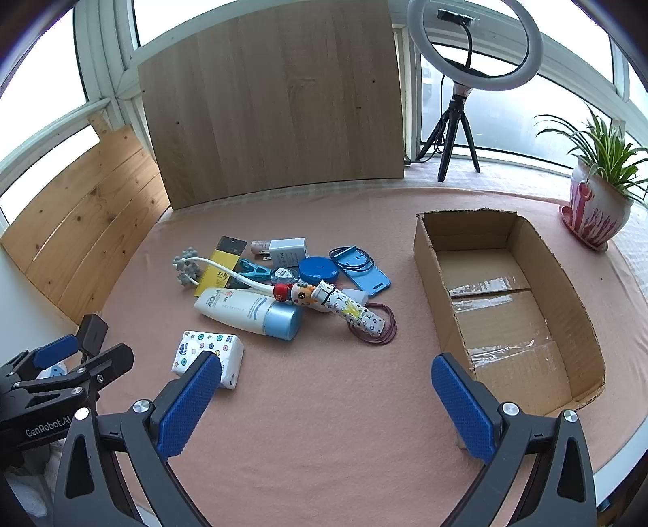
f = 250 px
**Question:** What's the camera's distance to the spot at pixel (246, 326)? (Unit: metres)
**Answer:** ~0.247 metres

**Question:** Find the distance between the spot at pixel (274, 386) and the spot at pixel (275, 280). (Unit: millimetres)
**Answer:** ~122 millimetres

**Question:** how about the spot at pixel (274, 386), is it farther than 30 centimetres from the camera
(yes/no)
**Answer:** no

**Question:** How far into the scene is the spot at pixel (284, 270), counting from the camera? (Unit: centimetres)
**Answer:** ~29.7 centimetres

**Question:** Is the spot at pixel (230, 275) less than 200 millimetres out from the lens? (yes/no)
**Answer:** no

